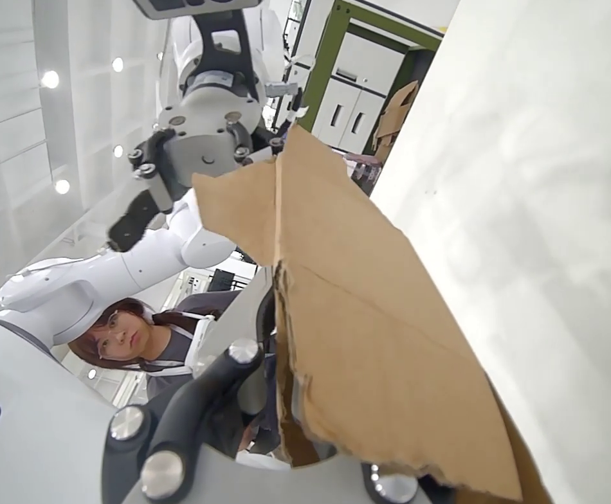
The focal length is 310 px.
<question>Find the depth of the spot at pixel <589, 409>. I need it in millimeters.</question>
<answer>172 millimeters</answer>
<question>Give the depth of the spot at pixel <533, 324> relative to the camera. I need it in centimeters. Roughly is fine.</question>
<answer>23 centimeters</answer>
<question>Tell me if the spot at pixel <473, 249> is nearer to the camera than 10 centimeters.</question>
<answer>no</answer>
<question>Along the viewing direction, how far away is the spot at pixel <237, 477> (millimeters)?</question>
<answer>56 millimeters</answer>
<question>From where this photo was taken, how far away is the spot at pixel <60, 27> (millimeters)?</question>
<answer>3565 millimeters</answer>
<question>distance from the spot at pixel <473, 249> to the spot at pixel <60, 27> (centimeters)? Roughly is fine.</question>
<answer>540 centimeters</answer>
